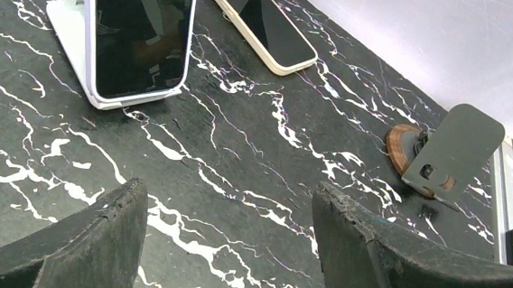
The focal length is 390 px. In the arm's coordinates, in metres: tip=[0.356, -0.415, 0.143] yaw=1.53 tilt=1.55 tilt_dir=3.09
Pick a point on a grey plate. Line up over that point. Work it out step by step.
Grey plate: pixel (446, 152)
Spot straight below the gripper: (138, 284)
Offset right in the image ≈ 0.283 m
Offset up in the image ≈ 0.161 m
Image right, in the arm's axes = (cos(yaw), sin(yaw)) = (cos(1.53), sin(1.53)) = (0.041, 0.999)
Image up, in the arm's axes = (-sin(yaw), cos(yaw)) = (-0.999, 0.041)
Move = offset right × image right + offset up × image up = 0.283 × (0.041, 0.999) + 0.161 × (-0.999, 0.041) = (-0.149, 0.289) m
New position = tip + move = (0.356, -0.415) + (-0.149, 0.289) = (0.207, -0.126) m
Length of the move = √((-0.149)² + 0.289²) = 0.325 m
Lined up to begin with (within 0.02 m)? 0.325 ≥ 0.02, so no
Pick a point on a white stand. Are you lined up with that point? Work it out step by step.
White stand: pixel (71, 25)
Spot straight below the gripper: (138, 284)
Offset right in the image ≈ -0.088 m
Offset up in the image ≈ 0.186 m
Image right, in the arm's axes = (cos(yaw), sin(yaw)) = (cos(1.53), sin(1.53)) = (0.041, 0.999)
Image up, in the arm's axes = (-sin(yaw), cos(yaw)) = (-0.999, 0.041)
Move = offset right × image right + offset up × image up = -0.088 × (0.041, 0.999) + 0.186 × (-0.999, 0.041) = (-0.189, -0.080) m
New position = tip + move = (0.356, -0.415) + (-0.189, -0.080) = (0.167, -0.495) m
Length of the move = √((-0.189)² + (-0.080)²) = 0.205 m
Lined up (within 0.02 m)? 0.205 ≥ 0.02, so no
